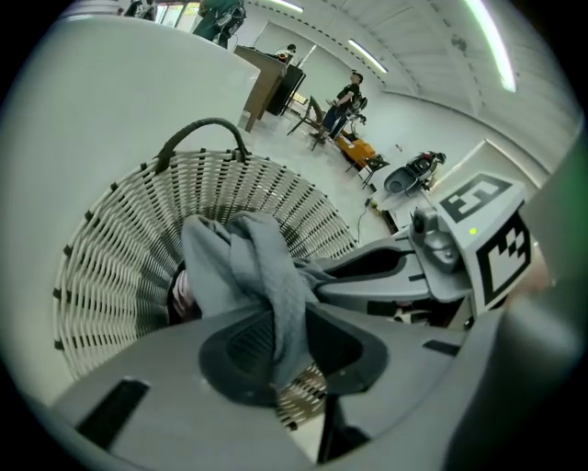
Question: Let me check the distance from the surface at (261, 118) to the surface at (371, 182).
Answer: As the crow flies, the surface at (261, 118) to the surface at (371, 182) is 8.5 feet.

Question: Let me check the distance from the surface at (377, 178) to the surface at (408, 224).
Answer: As the crow flies, the surface at (377, 178) to the surface at (408, 224) is 5.1 feet.

Question: Let me check the distance from the surface at (241, 120) to the surface at (289, 212).
Answer: As the crow flies, the surface at (241, 120) to the surface at (289, 212) is 4.7 feet.

